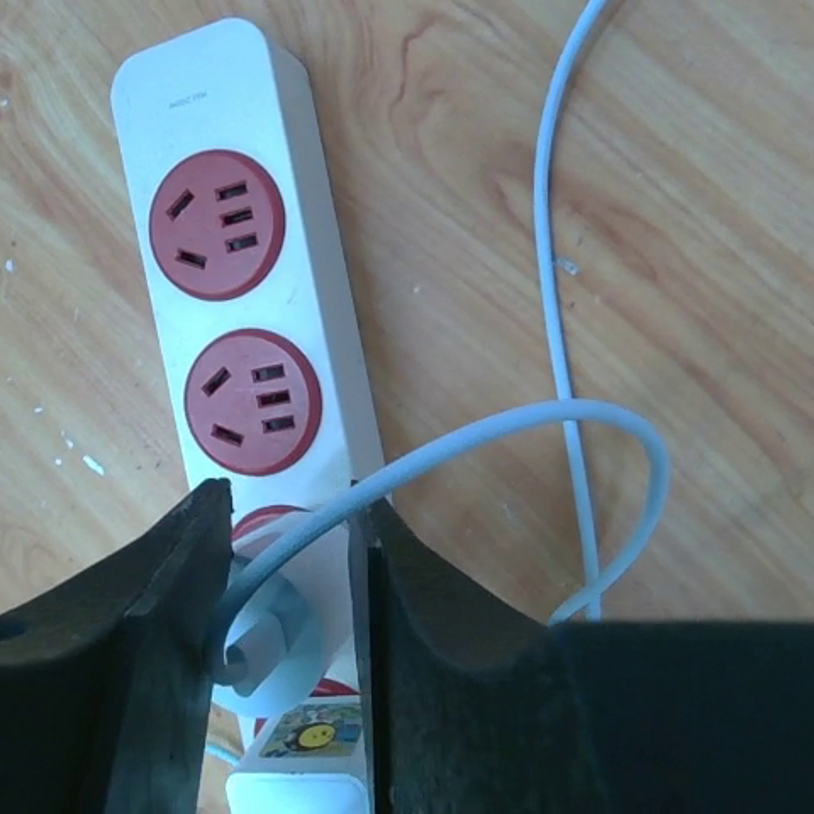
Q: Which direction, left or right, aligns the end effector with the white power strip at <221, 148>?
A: Left.
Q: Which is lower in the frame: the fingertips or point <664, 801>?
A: Point <664, 801>.
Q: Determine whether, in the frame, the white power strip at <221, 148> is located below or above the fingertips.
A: Above.
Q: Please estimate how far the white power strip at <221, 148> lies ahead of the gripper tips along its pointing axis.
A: Roughly 81 millimeters.
